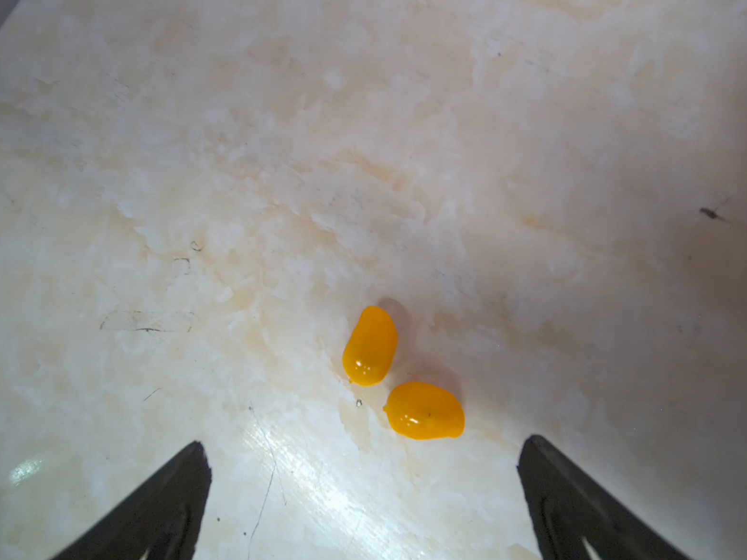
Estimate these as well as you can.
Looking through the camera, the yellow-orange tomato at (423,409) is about 15.8 centimetres away.
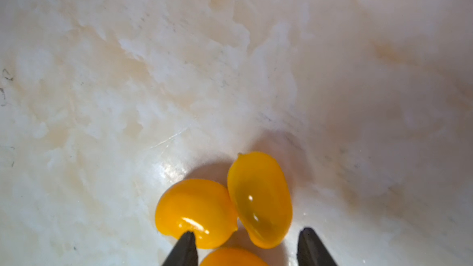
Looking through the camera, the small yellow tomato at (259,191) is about 11.0 centimetres away.
